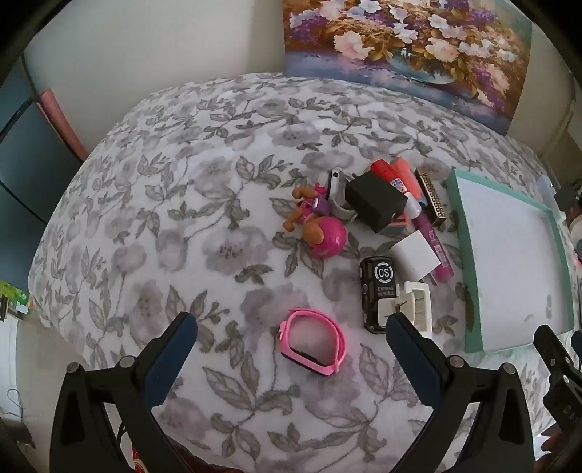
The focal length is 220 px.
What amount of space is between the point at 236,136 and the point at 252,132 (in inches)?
1.07

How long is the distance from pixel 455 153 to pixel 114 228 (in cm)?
57.3

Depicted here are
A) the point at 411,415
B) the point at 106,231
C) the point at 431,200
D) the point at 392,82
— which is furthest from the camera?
the point at 392,82

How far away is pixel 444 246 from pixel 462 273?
3.9 centimetres

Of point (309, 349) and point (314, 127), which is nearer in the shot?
point (309, 349)

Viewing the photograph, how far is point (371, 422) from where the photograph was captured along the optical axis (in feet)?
0.494

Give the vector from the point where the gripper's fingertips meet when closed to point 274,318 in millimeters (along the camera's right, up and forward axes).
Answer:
(-14, -29, 71)

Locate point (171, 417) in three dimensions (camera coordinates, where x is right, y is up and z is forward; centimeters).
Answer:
(-12.3, -17.4, 15.8)

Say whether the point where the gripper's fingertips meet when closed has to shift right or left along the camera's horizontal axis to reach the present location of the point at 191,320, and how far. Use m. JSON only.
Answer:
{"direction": "left", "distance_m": 0.048}

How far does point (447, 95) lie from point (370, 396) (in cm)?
59.4

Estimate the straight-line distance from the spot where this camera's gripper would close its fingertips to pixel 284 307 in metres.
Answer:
0.077

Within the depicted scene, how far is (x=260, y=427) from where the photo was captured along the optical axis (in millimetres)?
156

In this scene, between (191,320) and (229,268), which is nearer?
(191,320)

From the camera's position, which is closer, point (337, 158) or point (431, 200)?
point (431, 200)

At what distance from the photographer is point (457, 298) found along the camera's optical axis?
7.54 inches

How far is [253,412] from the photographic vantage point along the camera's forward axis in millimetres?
163

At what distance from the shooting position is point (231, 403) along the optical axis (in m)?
0.167

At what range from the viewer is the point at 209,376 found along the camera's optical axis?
0.180 meters

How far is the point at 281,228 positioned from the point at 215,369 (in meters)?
0.161

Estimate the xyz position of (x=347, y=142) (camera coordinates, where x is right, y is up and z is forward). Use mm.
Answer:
(85, 159, 294)

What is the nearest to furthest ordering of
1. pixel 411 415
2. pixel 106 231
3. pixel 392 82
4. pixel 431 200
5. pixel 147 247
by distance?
pixel 411 415 < pixel 431 200 < pixel 147 247 < pixel 106 231 < pixel 392 82

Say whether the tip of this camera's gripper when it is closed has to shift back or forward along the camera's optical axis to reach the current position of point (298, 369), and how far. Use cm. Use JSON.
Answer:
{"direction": "forward", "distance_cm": 4.9}

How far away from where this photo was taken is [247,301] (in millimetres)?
210

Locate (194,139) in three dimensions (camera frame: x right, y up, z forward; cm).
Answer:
(-16.8, 19.3, 33.1)

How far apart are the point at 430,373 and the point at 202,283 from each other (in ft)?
0.707

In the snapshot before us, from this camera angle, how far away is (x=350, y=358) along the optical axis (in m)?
0.181

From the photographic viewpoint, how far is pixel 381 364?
6.87 inches
